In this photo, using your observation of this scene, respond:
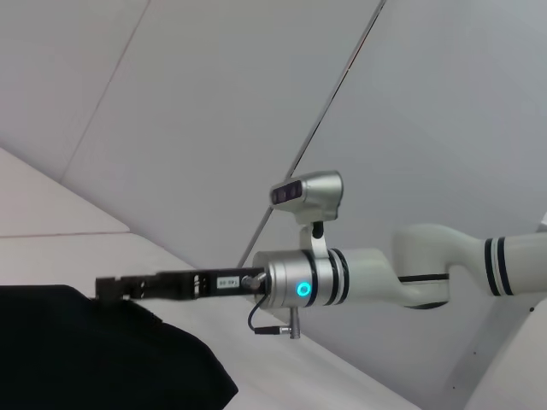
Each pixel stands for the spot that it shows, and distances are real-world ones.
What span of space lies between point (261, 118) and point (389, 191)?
0.242m

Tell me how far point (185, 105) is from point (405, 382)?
0.578 meters

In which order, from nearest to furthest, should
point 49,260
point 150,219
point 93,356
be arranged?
point 93,356 < point 49,260 < point 150,219

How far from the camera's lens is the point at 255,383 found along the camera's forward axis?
1.910 feet

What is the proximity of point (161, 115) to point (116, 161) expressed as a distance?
4.62 inches

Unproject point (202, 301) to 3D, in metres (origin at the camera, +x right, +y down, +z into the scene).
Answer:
(-0.093, 0.136, 0.752)

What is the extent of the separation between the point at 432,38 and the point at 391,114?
12.5cm

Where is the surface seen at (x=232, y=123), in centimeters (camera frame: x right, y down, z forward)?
(-5.8, -14.3, 87.7)

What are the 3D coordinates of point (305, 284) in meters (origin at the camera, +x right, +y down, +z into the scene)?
(0.037, 0.075, 0.509)

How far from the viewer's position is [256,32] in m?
0.864

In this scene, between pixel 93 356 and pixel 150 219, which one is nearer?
pixel 93 356

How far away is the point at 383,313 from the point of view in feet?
2.705

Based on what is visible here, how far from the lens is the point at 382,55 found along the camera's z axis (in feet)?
2.685

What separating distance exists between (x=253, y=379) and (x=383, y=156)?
1.349 ft

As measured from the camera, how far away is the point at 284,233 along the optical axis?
0.861 m

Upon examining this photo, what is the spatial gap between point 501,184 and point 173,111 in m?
0.539

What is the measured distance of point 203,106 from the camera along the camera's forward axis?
2.914 feet

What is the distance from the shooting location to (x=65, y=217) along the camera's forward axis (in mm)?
795

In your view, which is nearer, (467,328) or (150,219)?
(467,328)

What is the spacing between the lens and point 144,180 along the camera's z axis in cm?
91.6

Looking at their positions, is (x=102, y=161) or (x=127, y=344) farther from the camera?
(x=102, y=161)

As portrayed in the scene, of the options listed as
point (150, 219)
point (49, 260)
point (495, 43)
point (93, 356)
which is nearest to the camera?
point (93, 356)

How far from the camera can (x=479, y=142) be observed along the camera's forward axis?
2.582 ft
